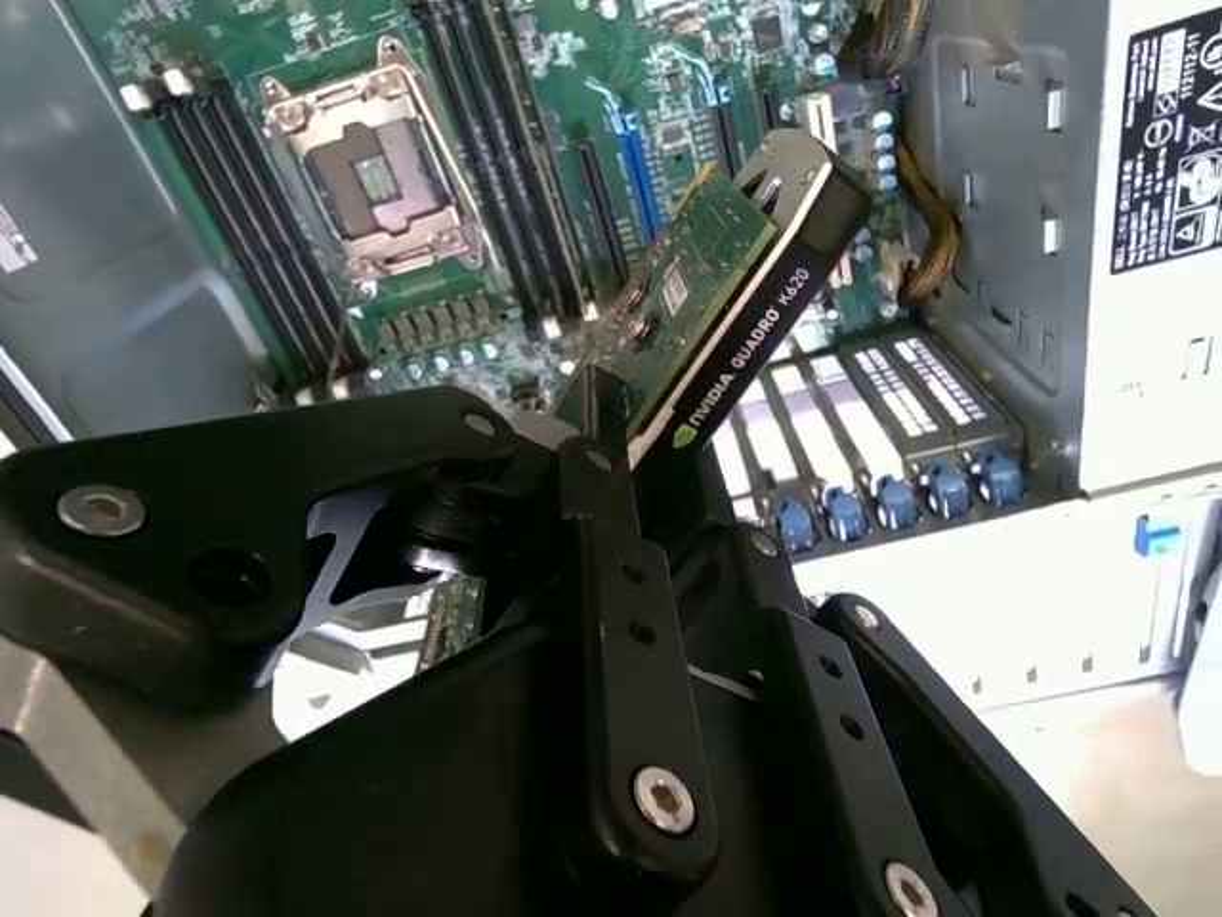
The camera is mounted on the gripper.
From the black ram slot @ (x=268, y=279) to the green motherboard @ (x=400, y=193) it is 8.1 cm.
